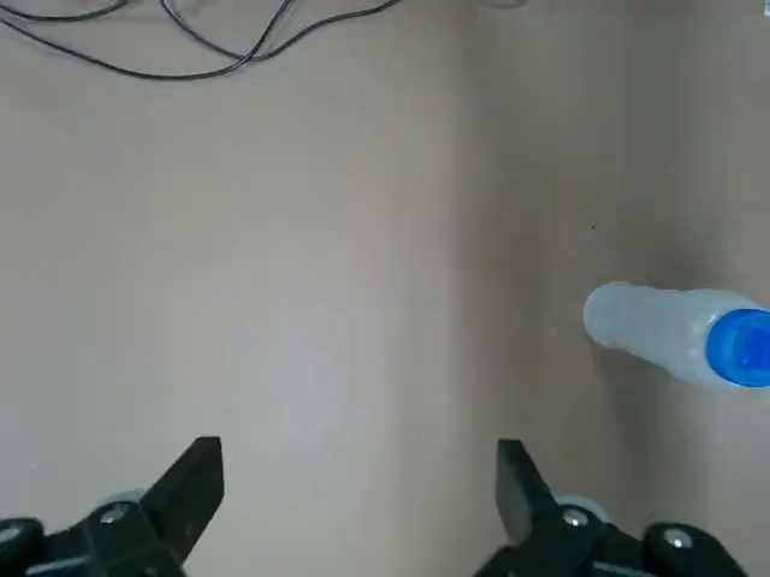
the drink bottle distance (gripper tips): 37.7 centimetres
